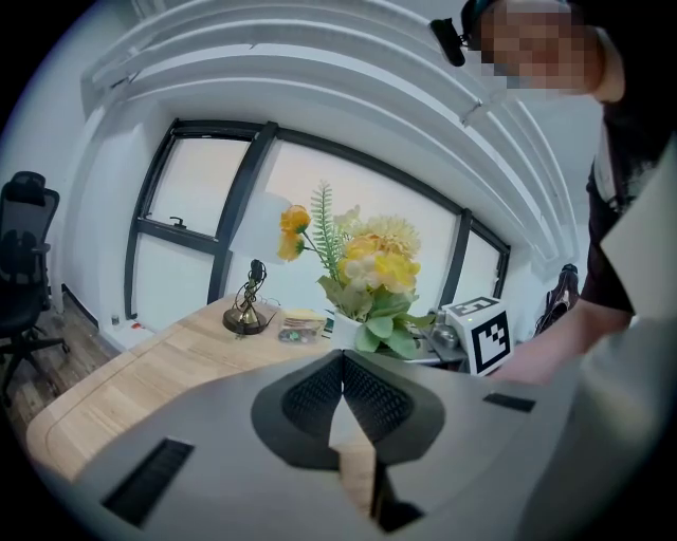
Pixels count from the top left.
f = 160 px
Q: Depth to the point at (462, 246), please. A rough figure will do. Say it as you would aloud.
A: Forty-five inches.
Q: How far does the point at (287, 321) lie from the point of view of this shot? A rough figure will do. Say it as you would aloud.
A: Seventeen inches.
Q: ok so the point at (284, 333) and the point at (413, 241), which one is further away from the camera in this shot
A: The point at (284, 333).
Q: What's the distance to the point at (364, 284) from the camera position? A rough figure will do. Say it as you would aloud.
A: Six inches.
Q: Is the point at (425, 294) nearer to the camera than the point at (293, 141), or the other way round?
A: The point at (293, 141).
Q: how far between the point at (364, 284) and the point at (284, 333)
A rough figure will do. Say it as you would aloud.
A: Fourteen inches.
